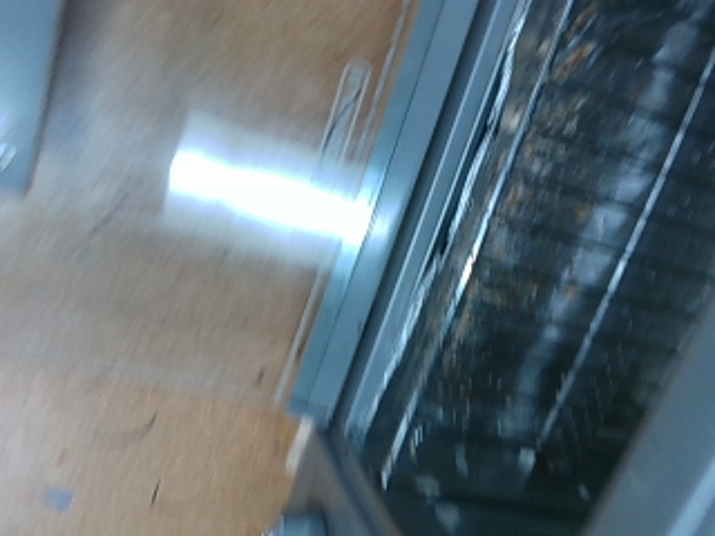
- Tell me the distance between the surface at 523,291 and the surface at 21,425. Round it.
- 0.28 meters
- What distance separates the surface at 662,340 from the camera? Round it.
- 0.38 meters
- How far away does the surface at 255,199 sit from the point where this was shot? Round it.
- 0.36 meters
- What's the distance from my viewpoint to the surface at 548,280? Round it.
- 0.35 meters
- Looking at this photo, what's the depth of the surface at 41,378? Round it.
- 0.37 meters
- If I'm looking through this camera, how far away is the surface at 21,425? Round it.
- 0.38 meters
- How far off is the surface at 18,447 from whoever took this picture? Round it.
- 0.38 meters
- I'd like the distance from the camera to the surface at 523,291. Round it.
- 0.35 meters
